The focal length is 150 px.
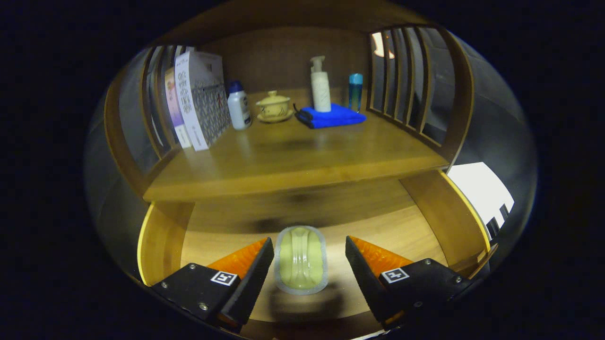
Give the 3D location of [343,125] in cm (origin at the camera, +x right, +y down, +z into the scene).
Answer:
(7.8, -12.4, 31.0)

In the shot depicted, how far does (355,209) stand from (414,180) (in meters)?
0.153

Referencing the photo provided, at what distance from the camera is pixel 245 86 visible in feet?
1.128

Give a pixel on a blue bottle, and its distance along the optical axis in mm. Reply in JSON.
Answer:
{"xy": [355, 91], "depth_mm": 320}

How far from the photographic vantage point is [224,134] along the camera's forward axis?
30.8 cm

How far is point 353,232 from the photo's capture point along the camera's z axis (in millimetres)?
241

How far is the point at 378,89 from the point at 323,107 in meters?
0.203

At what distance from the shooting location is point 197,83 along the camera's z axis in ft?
0.575

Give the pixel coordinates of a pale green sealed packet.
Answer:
(301, 259)

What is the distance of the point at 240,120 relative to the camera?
0.974 ft

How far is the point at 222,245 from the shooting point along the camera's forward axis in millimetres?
218

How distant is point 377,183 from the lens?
1.083ft

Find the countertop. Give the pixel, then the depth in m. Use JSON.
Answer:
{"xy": [292, 156], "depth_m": 0.216}

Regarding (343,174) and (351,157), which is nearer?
(343,174)

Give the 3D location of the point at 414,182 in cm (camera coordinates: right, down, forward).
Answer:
(23.3, 1.6, 27.6)

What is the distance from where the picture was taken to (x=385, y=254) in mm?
93

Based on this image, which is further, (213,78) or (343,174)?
(213,78)

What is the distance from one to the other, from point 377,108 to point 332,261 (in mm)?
467

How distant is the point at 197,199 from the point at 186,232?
0.168 m

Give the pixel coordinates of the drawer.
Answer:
[440, 222]

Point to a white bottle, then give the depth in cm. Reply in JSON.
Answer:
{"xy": [238, 106], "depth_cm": 27.2}

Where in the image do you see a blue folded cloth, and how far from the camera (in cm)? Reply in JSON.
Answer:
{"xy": [331, 117], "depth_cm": 30.2}

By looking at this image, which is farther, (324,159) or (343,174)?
(324,159)
